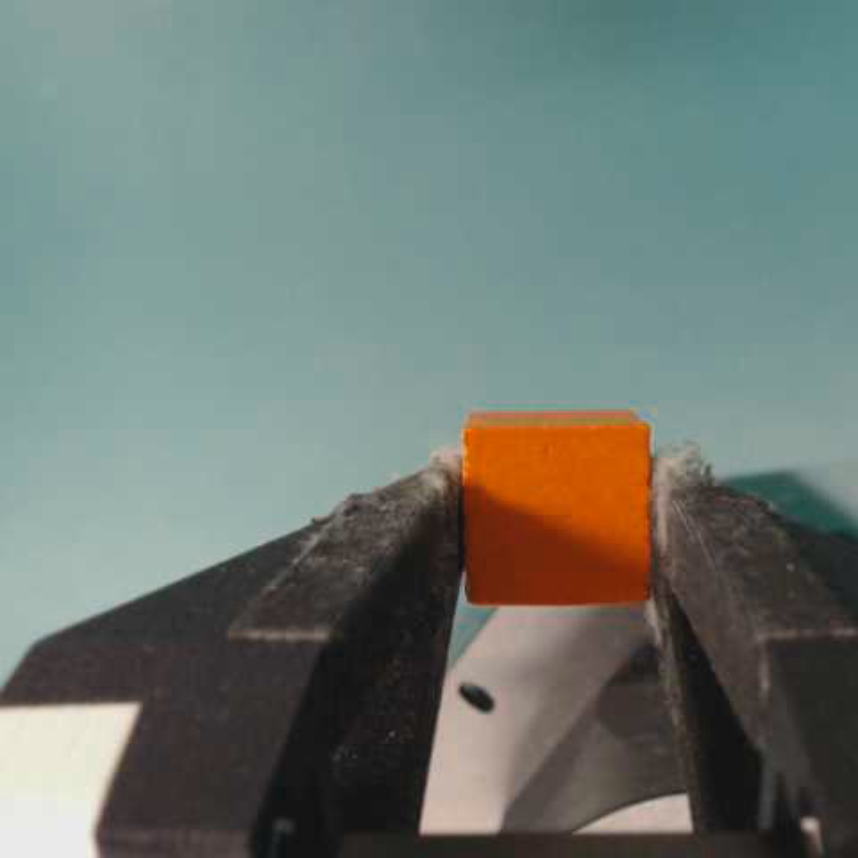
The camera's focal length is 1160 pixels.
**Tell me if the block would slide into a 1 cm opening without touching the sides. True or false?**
False.

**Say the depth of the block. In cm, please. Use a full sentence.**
The camera sees the block at a depth of 14.2 cm.

